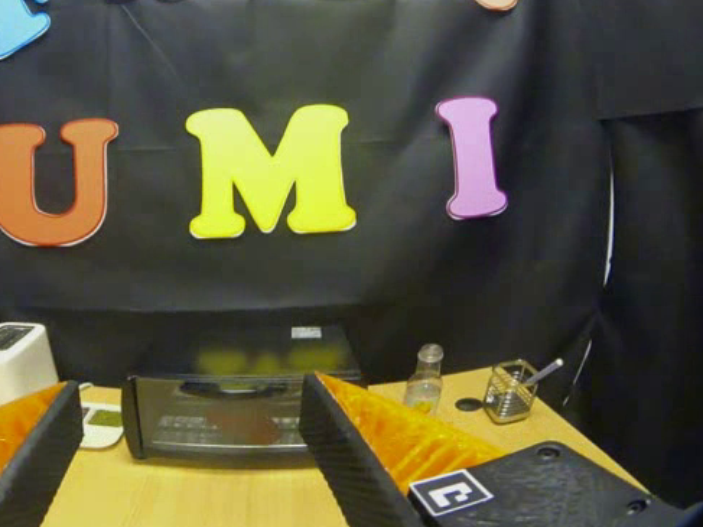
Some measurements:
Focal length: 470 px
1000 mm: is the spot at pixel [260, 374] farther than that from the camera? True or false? false
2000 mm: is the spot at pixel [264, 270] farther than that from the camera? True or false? false
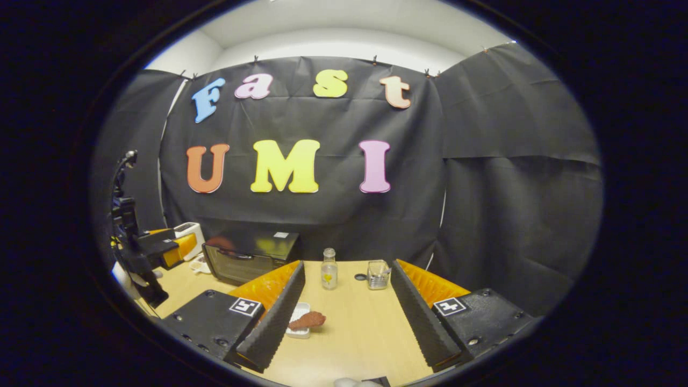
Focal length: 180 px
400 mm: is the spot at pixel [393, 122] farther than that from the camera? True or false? true
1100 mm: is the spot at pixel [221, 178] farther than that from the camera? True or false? false
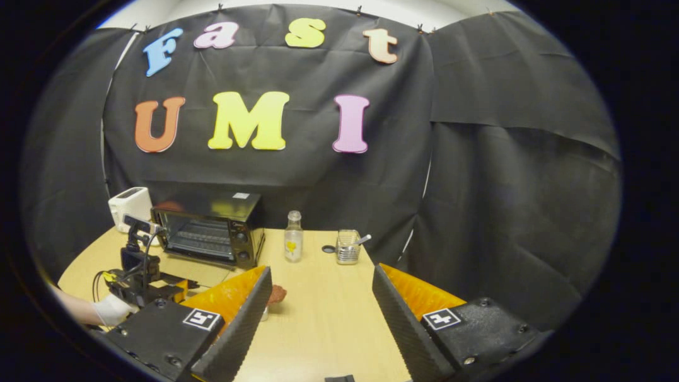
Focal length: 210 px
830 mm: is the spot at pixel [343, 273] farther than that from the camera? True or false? false
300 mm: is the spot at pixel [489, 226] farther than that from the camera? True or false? true
